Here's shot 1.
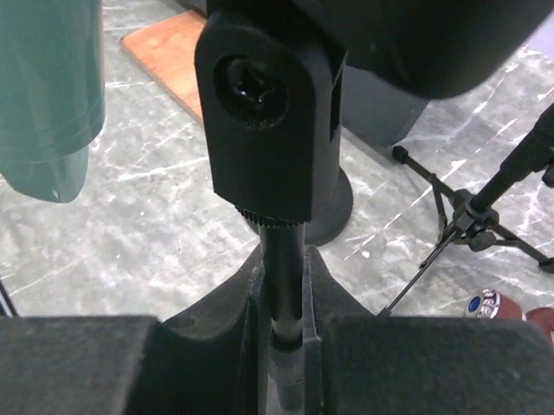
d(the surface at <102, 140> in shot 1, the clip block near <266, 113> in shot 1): 0.375 m.
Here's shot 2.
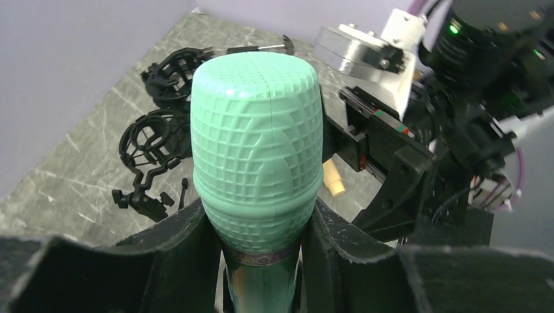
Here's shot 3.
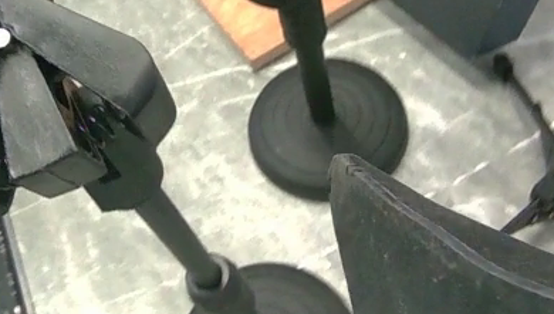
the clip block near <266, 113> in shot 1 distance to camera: 0.066 m.
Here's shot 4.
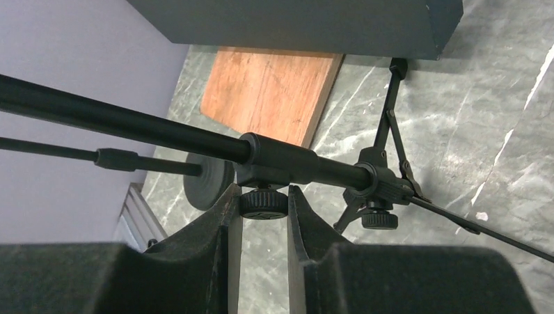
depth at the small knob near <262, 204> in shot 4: 0.123 m.
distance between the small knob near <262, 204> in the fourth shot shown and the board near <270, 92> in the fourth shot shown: 0.249 m.
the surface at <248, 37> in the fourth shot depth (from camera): 0.342 m.
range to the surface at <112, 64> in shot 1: 0.452 m.
